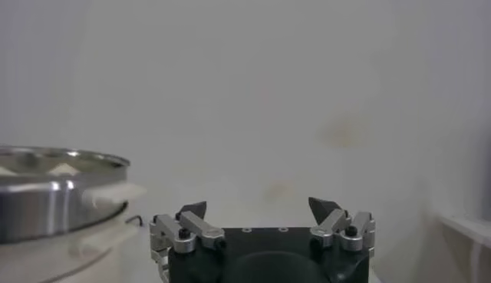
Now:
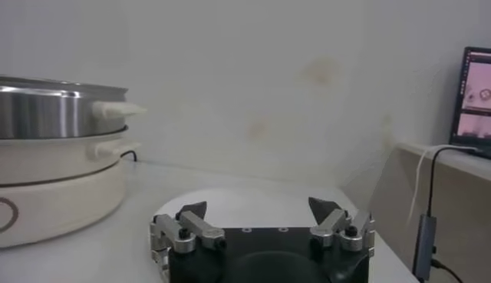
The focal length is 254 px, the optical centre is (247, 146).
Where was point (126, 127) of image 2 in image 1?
[125, 205]
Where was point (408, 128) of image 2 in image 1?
[450, 199]
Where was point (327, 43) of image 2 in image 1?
[350, 105]
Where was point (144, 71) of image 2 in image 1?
[159, 131]
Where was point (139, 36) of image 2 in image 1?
[156, 97]
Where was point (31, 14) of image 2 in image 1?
[59, 77]
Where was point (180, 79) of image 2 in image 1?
[195, 140]
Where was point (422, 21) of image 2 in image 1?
[456, 83]
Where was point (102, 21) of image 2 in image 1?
[122, 82]
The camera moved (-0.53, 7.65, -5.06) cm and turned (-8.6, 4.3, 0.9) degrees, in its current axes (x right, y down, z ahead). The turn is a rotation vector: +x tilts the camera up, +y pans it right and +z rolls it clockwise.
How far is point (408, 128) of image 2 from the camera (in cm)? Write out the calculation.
Same point in image 1: (450, 199)
Lens distortion: small
Without the rotation = (450, 199) rotated by (8.6, -4.3, -0.9) degrees = (418, 156)
Parallax in y = 156 - 128 = 28 px
Pixels from centre = 156 - 146 = 10 px
Depth = (focal length * move down - pixels from centre * move ahead) / parallax = (254 * 7.65 - 10 * (-5.06)) / 28 = (1943.1 - (-50.6)) / 28 = 1993.7 / 28 = 71.2 cm
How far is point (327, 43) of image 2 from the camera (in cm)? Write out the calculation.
Same point in image 1: (350, 105)
Lens distortion: small
Without the rotation = (350, 105) rotated by (8.6, -4.3, -0.9) degrees = (331, 65)
Parallax in y = 65 - 43 = 22 px
Pixels from centre = 65 - 146 = -81 px
Depth = (focal length * move down - pixels from centre * move ahead) / parallax = (254 * 7.65 - (-81) * (-5.06)) / 22 = (1943.1 - 409.86) / 22 = 1533.24 / 22 = 69.7 cm
